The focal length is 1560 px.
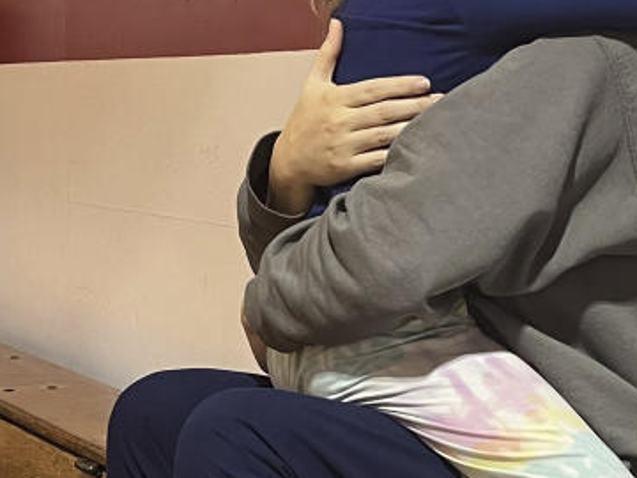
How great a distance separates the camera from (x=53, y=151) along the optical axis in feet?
10.1

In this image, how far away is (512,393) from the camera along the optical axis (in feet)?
4.20

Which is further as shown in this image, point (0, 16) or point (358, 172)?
point (0, 16)

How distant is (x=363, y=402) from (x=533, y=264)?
0.19m

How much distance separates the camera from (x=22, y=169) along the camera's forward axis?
324 centimetres

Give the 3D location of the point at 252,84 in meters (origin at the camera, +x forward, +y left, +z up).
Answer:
(2.39, 0.10, 0.24)

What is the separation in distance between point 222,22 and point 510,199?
4.35 ft

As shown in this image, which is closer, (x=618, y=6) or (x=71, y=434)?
(x=618, y=6)

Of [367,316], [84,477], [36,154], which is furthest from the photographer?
[36,154]

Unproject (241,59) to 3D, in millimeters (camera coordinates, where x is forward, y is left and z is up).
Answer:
(2408, 119, 278)

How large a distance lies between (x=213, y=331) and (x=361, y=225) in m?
1.34

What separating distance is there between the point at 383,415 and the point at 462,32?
328mm

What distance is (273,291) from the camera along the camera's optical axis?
1.33 metres

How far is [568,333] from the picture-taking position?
1.36 meters

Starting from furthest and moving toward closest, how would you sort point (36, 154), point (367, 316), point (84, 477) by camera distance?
point (36, 154), point (84, 477), point (367, 316)

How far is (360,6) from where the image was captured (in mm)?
1384

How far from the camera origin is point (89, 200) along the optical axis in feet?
9.71

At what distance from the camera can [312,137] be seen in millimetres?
1388

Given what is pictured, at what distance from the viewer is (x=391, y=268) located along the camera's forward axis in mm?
1194

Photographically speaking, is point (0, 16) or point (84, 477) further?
point (0, 16)

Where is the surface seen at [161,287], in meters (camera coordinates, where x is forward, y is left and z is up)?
(2.71, 0.27, -0.08)

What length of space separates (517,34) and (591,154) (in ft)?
0.38

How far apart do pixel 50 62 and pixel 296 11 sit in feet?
3.15
